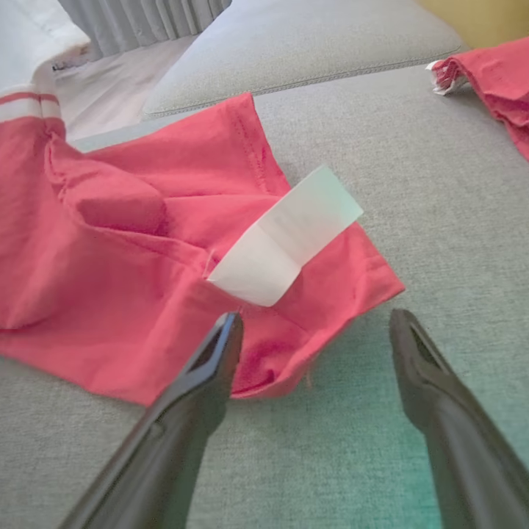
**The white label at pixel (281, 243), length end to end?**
58 millimetres

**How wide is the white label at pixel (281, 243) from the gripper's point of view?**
24 millimetres

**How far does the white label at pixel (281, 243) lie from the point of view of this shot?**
135 millimetres

